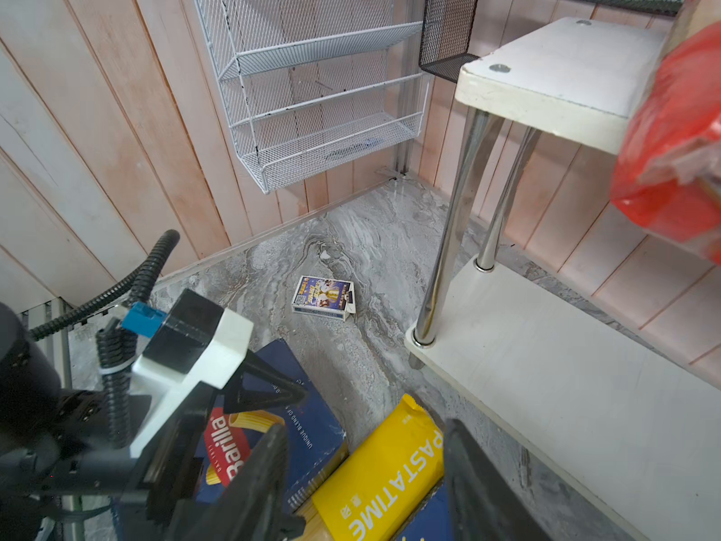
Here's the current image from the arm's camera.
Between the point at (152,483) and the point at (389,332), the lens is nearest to the point at (152,483).
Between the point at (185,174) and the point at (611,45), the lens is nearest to the point at (611,45).
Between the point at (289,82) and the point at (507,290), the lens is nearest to the point at (507,290).
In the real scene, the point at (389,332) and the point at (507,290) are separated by 18.1 centimeters, point to point.
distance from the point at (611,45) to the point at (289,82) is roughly 43.7 centimeters
